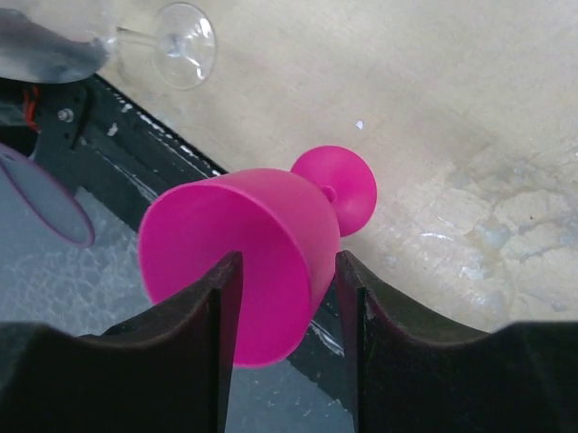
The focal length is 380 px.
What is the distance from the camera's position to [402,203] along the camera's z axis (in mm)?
281

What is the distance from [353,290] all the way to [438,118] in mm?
197

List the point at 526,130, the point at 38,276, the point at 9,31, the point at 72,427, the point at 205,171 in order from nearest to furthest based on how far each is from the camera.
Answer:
the point at 72,427
the point at 9,31
the point at 526,130
the point at 205,171
the point at 38,276

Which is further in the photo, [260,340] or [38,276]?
[38,276]

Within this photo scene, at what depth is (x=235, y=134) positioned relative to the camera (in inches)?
12.58

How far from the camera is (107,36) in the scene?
219 millimetres

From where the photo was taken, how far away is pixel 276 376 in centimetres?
36.5

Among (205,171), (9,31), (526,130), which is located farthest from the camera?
(205,171)

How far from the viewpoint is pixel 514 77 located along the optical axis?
23.4 cm

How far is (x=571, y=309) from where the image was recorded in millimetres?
254

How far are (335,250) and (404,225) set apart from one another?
125 millimetres

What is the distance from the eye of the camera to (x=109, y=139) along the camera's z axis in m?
0.37

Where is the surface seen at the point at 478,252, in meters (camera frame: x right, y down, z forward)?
(0.138, 0.026, 0.269)

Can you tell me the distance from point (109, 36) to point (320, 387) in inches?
12.81

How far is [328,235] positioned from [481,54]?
16.8cm

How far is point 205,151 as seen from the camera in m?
0.34

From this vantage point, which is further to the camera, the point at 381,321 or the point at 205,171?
the point at 205,171

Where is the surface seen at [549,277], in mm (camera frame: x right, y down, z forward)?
(181, 42, 255)

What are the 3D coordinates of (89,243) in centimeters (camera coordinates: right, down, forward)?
(-21.8, 2.9, 40.6)

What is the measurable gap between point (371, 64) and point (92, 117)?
0.897ft

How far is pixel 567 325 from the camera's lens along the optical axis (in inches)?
1.36

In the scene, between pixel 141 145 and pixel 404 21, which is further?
pixel 141 145

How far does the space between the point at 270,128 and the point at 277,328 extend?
0.18 m
